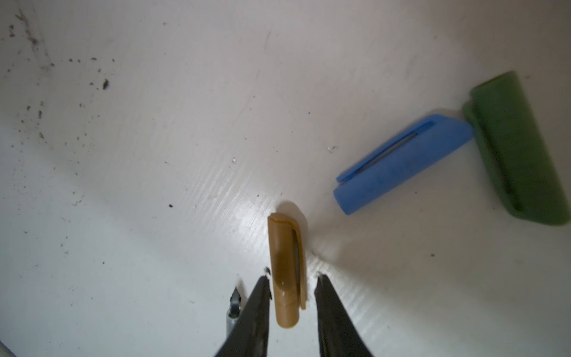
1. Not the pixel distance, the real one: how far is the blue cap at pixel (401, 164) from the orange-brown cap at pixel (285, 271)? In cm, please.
7.4 centimetres
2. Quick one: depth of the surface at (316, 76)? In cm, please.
9.3 centimetres
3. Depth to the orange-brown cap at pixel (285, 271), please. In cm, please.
10.3 centimetres
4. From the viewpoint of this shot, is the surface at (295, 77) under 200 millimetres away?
Yes
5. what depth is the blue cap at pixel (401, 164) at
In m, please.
0.084 metres
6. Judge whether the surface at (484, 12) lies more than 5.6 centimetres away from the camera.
Yes
